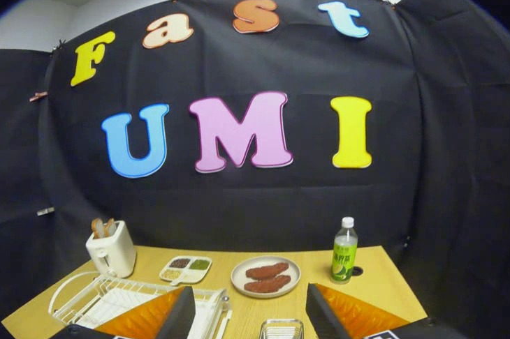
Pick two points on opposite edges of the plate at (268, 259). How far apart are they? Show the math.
True size ≈ 19.5 cm
Edges: (230, 277), (300, 277)
Size in the image = 300 - 230 = 70 px
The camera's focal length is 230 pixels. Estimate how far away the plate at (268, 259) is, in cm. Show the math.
Depth = focal length × true size / size in the image = 230 × 19.5 / 70 = 64.1 cm
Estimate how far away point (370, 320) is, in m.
0.09
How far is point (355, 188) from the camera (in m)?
0.78
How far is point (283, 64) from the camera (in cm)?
66.7
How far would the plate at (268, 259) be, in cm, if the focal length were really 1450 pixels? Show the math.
Depth = focal length × true size / size in the image = 1450 × 19.5 / 70 = 403.9 cm
